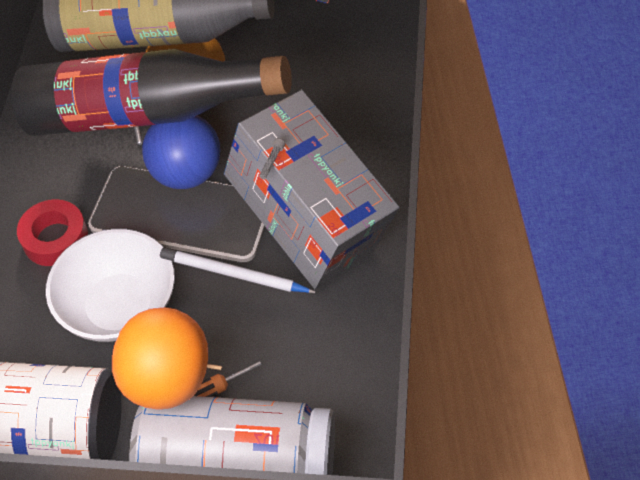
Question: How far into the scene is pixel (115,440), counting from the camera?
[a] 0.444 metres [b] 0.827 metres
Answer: [b]

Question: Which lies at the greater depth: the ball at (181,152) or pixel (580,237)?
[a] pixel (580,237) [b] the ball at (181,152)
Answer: [a]

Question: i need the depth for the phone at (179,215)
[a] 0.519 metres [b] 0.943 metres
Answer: [b]

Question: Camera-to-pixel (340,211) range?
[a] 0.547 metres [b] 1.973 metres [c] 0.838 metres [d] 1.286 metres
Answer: [c]

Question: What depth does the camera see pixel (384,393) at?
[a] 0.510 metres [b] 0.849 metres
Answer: [b]

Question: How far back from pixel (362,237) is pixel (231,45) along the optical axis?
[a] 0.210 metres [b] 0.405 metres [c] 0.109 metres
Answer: [a]

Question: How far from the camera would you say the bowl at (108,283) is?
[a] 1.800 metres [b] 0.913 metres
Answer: [b]

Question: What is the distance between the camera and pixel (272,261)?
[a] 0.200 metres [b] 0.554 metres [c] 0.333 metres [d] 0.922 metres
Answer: [d]

